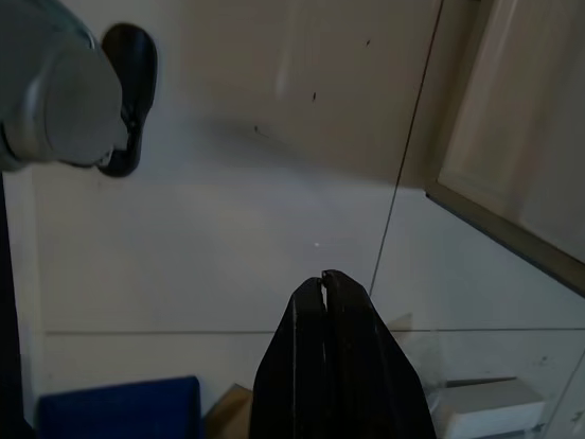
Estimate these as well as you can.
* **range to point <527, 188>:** 0.456 m
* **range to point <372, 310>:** 0.085 m
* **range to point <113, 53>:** 0.517 m
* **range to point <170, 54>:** 0.544 m
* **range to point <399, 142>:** 0.650 m
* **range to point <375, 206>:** 0.687 m
